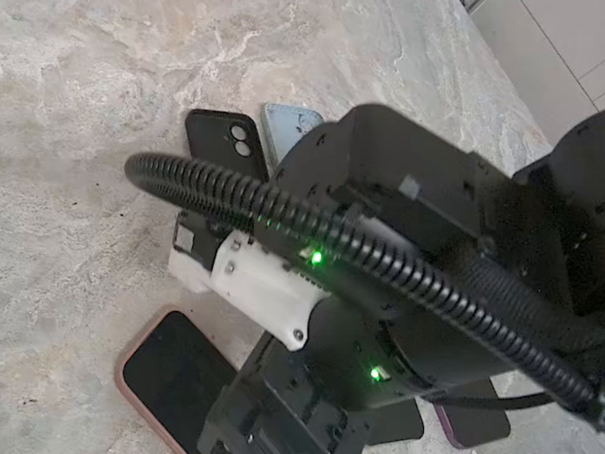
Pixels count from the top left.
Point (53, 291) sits 36.4 cm from the camera.
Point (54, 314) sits 35.7 cm from the camera.
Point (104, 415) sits 35.1 cm from the camera.
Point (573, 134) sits 24.1 cm from the camera.
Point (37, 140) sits 40.6 cm from the camera.
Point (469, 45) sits 90.6 cm from the camera.
